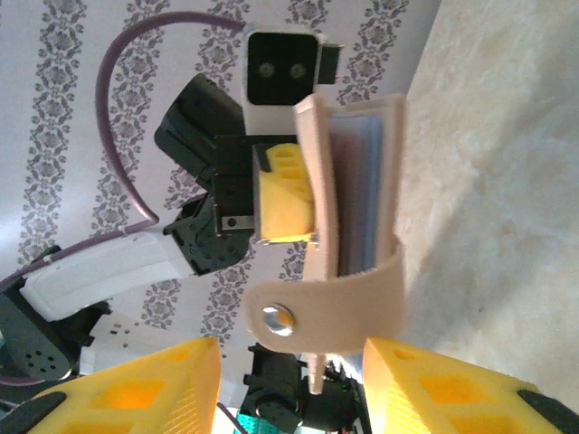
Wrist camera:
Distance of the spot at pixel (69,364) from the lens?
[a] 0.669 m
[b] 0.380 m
b
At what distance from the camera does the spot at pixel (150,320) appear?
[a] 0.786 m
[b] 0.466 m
a
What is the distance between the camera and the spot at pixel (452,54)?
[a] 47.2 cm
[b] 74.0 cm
a
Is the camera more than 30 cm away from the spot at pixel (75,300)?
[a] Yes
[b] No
a
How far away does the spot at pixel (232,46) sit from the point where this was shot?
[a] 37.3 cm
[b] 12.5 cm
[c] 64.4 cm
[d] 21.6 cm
c
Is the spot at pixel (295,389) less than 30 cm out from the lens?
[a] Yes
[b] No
b
